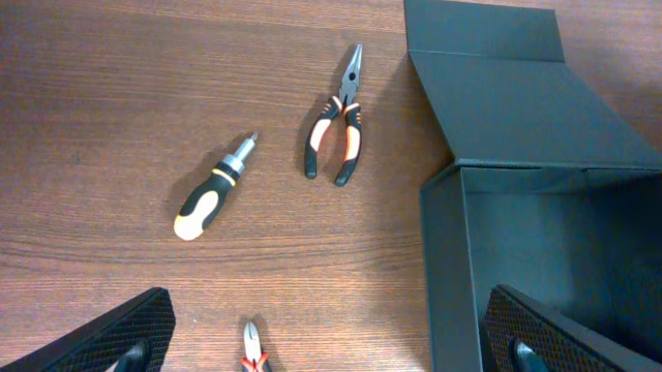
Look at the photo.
(1) Where's the black-and-yellow screwdriver relative to the claw, left or right?
Solution: left
(2) Going 130 millimetres along the direction the fingers point: short of the black-and-yellow screwdriver still? (yes/no)
Solution: yes
